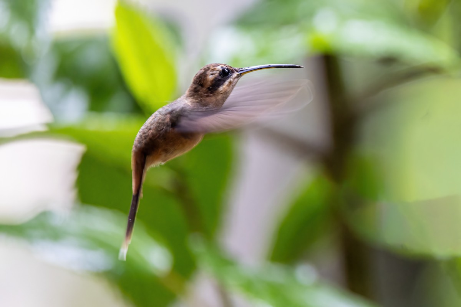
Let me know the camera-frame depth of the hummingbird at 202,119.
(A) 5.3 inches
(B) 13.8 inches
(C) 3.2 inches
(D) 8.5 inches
D
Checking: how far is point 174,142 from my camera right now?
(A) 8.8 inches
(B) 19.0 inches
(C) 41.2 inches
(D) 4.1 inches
A
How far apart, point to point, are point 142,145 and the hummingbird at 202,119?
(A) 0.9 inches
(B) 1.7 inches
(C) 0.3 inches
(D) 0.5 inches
A
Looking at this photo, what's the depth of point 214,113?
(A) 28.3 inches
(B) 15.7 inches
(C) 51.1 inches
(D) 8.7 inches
D
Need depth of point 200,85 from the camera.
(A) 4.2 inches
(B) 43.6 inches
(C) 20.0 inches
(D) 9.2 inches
D
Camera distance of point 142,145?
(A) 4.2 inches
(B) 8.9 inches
B
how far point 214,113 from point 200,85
0.7 inches
